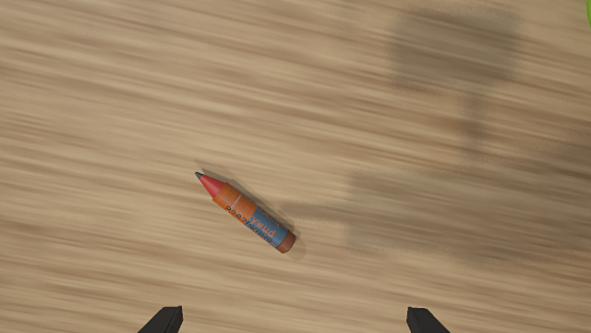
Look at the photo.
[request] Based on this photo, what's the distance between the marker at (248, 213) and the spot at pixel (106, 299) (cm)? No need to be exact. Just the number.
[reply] 14
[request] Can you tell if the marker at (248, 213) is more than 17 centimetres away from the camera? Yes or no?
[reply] yes
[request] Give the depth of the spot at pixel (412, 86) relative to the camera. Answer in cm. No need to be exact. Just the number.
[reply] 24
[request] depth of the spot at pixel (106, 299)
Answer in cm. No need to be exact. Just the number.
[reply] 27
